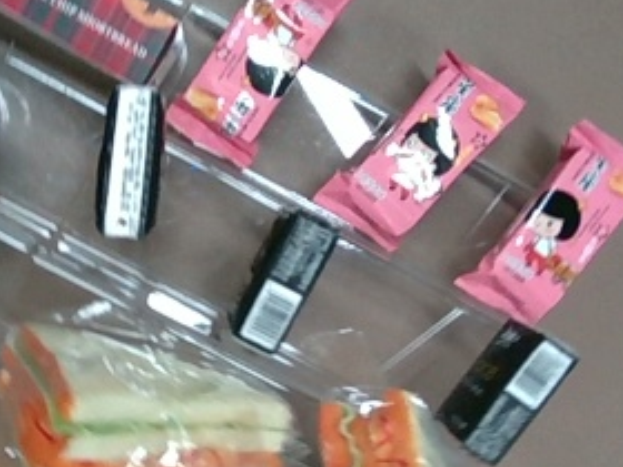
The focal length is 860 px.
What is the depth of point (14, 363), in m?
0.404
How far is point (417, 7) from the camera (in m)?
0.548
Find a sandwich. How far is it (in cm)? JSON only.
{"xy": [114, 416], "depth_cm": 34.0}
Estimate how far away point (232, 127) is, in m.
0.495
